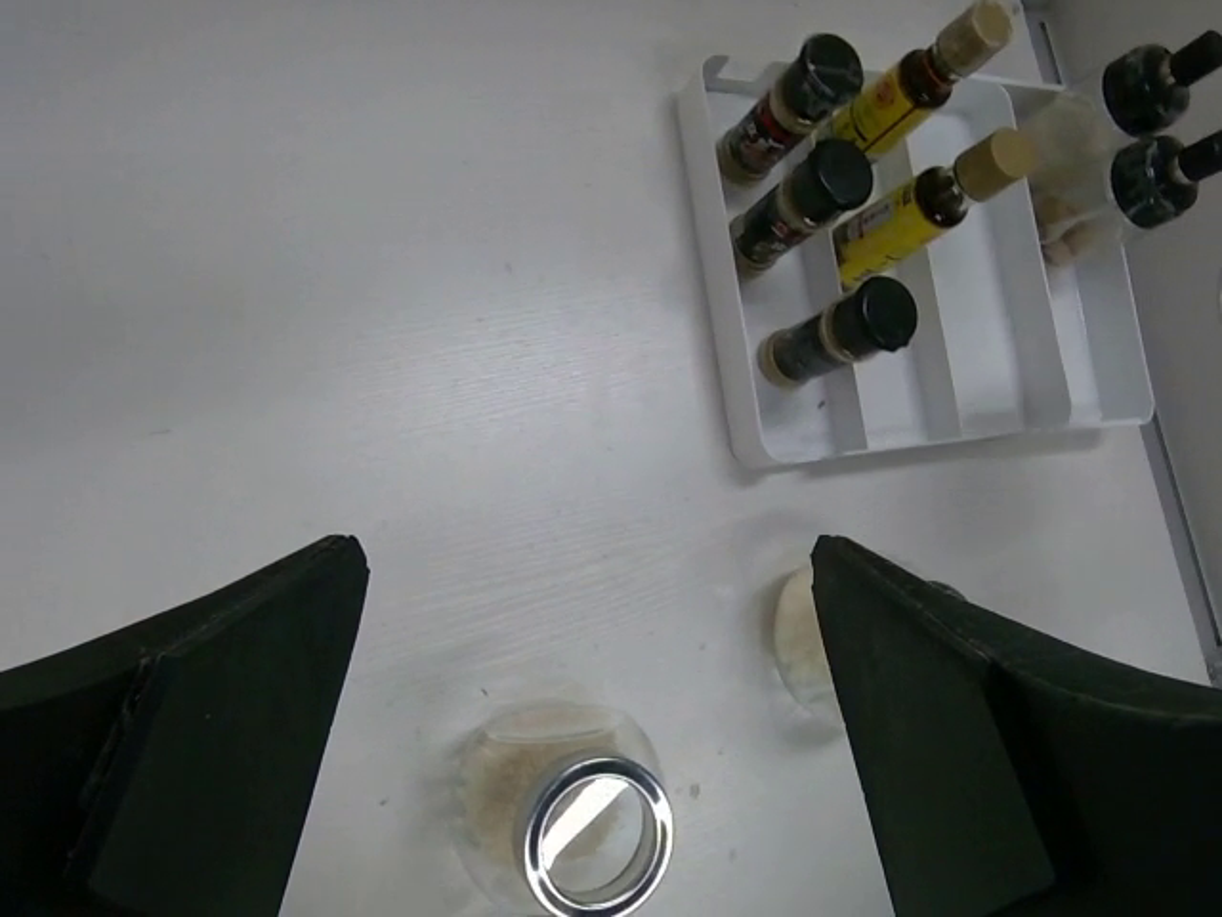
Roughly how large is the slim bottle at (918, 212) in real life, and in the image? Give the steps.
Actual size ~ 12.7 cm
Endpoints: (838, 262), (1029, 143)
Apparent size = sqrt((1029 - 838)**2 + (262 - 143)**2) = 225 px
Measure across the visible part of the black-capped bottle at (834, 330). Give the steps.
Actual size ~ 3.4 cm
Endpoints: (823, 309), (853, 363)
Apparent size = sqrt((853 - 823)**2 + (363 - 309)**2) = 62 px
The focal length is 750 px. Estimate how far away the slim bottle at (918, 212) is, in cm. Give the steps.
Distance = focal length * actual size / apparent size = 750 * 12.7 / 225 = 42.3 cm
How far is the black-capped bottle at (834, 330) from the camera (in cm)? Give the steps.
Distance = focal length * actual size / apparent size = 750 * 3.4 / 62 = 41.1 cm
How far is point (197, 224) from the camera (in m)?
0.381
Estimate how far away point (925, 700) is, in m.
0.097
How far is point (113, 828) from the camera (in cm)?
7.6
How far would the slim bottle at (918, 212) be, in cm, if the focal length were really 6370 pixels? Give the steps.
Distance = focal length * actual size / apparent size = 6370 * 12.7 / 225 = 359.6 cm
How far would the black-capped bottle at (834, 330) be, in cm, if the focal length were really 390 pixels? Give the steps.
Distance = focal length * actual size / apparent size = 390 * 3.4 / 62 = 21.4 cm
